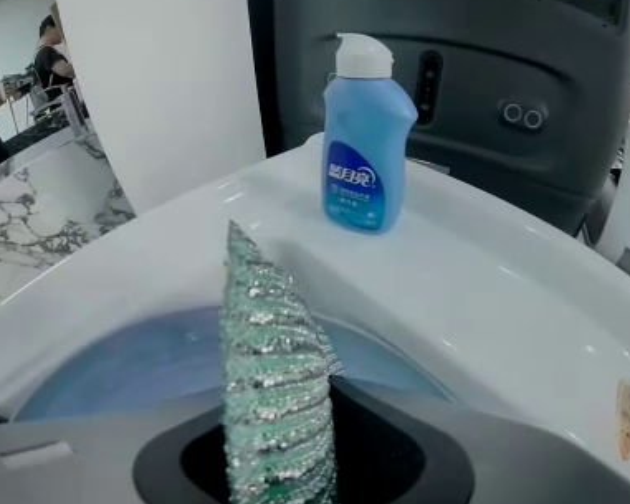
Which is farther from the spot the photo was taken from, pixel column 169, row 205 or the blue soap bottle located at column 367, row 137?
Pixel column 169, row 205
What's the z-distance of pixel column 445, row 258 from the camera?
14.7cm
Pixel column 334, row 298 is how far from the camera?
15.4cm
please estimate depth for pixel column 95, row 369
10.3cm
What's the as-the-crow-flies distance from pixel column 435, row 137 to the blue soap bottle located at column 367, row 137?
22.4cm
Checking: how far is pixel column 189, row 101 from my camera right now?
28.9cm
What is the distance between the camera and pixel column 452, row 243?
15.4cm
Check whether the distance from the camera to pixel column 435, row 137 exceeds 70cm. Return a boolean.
False
